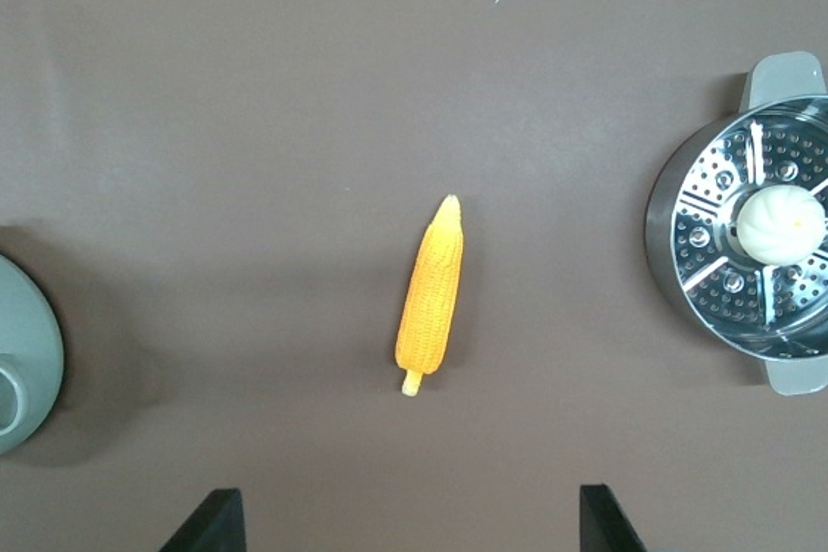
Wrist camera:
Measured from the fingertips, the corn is 16 in away.
